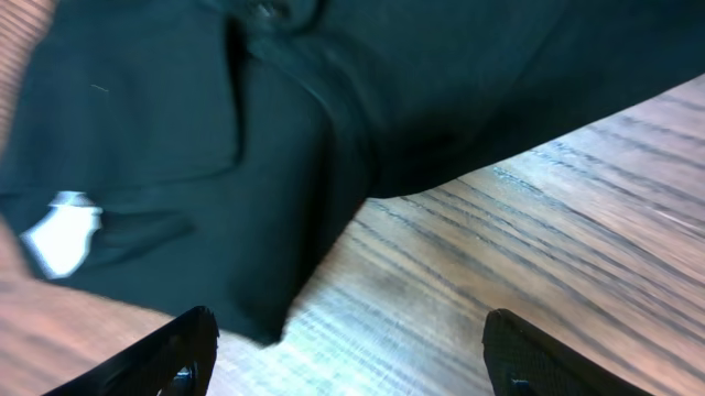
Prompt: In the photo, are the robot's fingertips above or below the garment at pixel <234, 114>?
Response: The robot's fingertips appear below the garment at pixel <234, 114> in the photo.

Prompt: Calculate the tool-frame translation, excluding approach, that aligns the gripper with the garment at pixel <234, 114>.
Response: You'd move 44 millimeters to the left and 43 millimeters up.

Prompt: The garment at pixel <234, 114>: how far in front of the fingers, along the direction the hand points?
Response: About 64 millimeters, forward only.

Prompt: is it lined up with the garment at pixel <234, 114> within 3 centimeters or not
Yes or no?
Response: no

